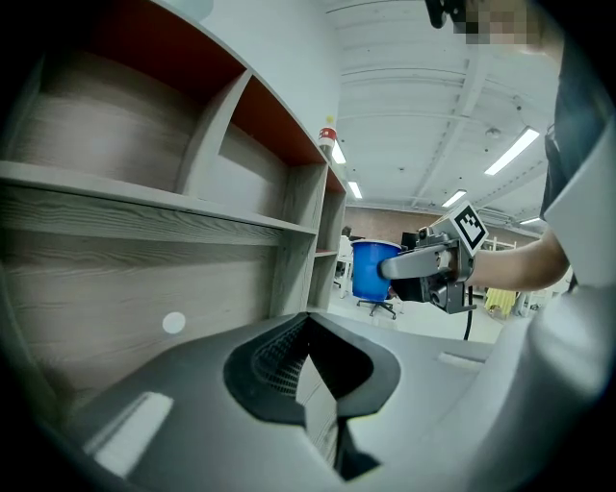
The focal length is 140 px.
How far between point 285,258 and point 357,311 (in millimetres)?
2066

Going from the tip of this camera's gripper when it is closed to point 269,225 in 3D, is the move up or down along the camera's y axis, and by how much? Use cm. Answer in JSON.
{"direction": "up", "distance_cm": 8.5}

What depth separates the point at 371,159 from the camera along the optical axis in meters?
2.703

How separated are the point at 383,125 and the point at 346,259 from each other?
226.7cm

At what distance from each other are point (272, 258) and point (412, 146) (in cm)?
302.2

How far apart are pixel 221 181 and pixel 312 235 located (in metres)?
0.262

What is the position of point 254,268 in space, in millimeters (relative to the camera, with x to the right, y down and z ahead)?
(-148, 70, 388)

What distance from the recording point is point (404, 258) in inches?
6.19

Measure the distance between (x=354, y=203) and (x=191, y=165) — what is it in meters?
5.116

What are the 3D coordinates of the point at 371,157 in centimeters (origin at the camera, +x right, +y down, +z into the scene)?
(131.1, -179.8, 261.5)

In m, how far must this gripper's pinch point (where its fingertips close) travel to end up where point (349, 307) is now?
2.398

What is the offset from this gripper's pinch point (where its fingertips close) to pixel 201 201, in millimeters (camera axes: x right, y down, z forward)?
(-120, -98, 21)

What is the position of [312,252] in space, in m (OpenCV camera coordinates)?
(0.013, 0.024, 0.405)

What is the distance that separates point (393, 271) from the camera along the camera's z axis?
0.159 metres

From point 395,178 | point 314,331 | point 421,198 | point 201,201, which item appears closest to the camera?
point 314,331

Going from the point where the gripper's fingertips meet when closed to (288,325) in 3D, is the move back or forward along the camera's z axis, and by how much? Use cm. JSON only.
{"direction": "back", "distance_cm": 2.2}

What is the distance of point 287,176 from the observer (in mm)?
446

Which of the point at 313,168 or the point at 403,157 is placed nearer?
the point at 313,168

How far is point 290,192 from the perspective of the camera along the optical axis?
1.462 ft

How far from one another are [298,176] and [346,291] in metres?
2.926

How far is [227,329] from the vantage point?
12.70 inches

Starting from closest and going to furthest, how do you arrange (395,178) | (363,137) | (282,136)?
(282,136), (363,137), (395,178)

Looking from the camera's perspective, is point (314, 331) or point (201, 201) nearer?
point (314, 331)

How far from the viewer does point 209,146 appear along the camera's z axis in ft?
0.420

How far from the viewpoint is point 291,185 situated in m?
0.444

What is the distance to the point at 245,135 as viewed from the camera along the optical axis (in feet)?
0.929
